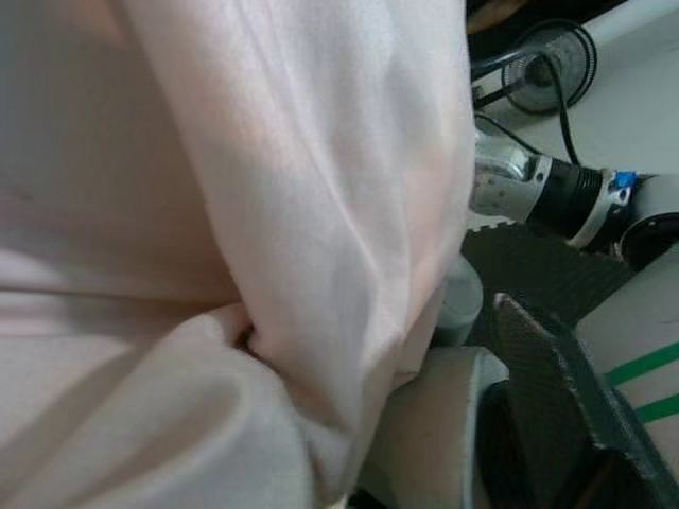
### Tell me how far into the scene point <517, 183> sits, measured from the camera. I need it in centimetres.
32.9 cm

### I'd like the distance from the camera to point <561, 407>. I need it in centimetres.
7.6 cm

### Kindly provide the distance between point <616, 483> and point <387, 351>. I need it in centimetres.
4.5 cm

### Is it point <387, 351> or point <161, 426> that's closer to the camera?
point <161, 426>

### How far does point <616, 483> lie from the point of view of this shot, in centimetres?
6.4 cm

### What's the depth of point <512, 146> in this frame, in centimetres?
33.4 cm

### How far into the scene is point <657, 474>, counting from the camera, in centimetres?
6.1 cm

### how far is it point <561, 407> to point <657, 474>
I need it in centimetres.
1.6 cm

